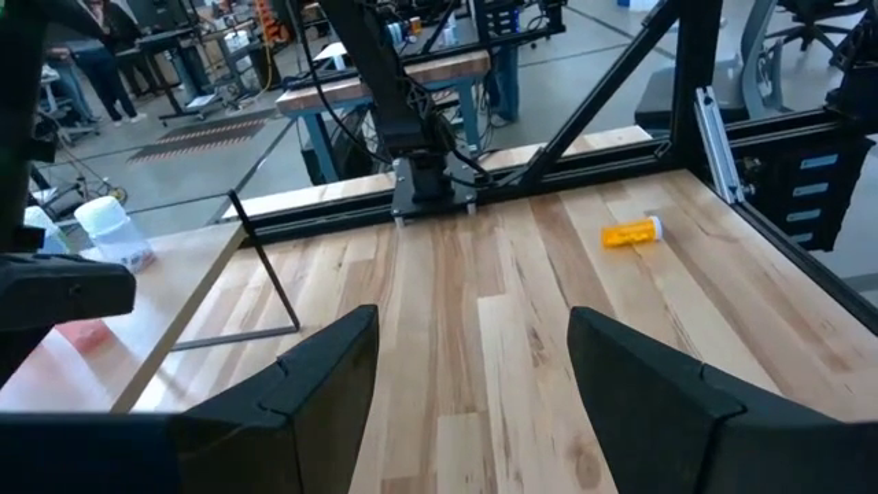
Prompt: Is this statement true or false: the orange bottle at (638, 232) is not to the left of the white cap at (99, 214)? Format: JSON
Response: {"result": "true"}

Prompt: Swinging the camera to the right, is the white cap at (99, 214) lost from view later or earlier than the middle of the current shot? Format: JSON
Response: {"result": "earlier"}

Prompt: If this photo were mirrored side-to-side, on which side of centre would the orange bottle at (638, 232) be: right or left? Format: JSON
Response: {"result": "left"}

